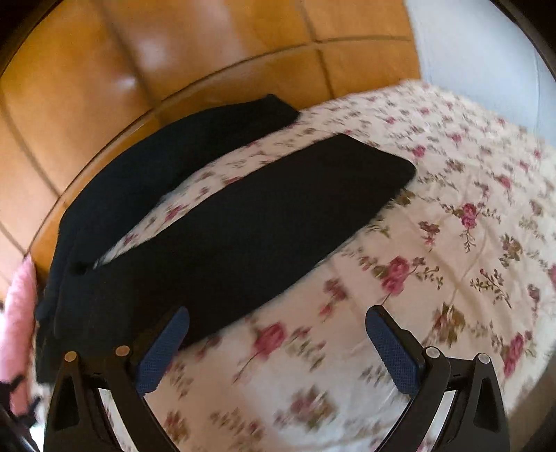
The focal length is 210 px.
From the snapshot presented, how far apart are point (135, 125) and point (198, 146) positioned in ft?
0.63

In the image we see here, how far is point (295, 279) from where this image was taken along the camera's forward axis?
15.1 centimetres

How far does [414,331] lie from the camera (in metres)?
0.10

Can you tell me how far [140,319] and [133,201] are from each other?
0.21m

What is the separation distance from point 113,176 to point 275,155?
26.9 cm

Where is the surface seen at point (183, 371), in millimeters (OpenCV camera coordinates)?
(-73, 102, 132)

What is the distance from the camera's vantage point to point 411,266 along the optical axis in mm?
132

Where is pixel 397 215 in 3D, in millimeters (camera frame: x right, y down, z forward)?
(105, -22, 163)

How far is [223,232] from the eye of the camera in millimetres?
205

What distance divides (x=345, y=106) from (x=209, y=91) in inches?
11.35

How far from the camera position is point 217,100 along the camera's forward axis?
0.38 metres

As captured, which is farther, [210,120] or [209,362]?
[210,120]

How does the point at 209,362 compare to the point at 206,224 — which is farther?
the point at 206,224

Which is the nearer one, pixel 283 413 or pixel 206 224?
pixel 283 413

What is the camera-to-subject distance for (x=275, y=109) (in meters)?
0.36

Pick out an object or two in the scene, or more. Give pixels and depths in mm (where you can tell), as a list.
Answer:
- pale wall (487,59)
- hem (393,167): 188 mm

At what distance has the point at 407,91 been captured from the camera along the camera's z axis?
1.160 feet

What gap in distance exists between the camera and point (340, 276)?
148 mm
